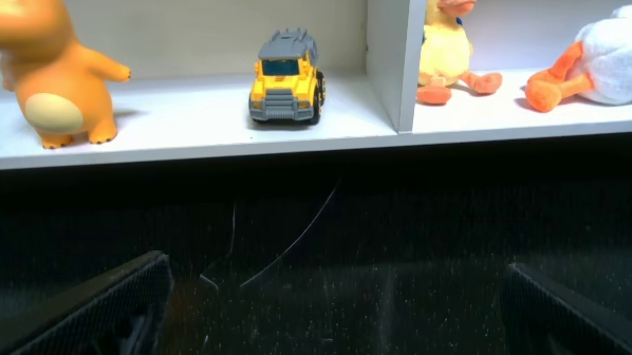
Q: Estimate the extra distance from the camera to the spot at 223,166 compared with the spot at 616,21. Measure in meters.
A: 0.131
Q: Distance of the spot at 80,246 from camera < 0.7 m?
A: Yes
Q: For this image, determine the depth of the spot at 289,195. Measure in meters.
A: 0.387
